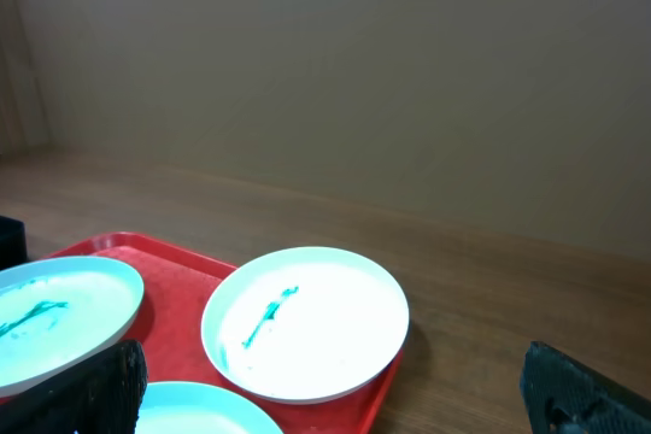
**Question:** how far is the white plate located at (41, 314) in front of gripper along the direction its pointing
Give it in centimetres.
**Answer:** 22.8

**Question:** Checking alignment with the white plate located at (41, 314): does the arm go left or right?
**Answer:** left

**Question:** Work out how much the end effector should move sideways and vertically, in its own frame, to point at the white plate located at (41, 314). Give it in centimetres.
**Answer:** left: 28.5, then down: 17.2

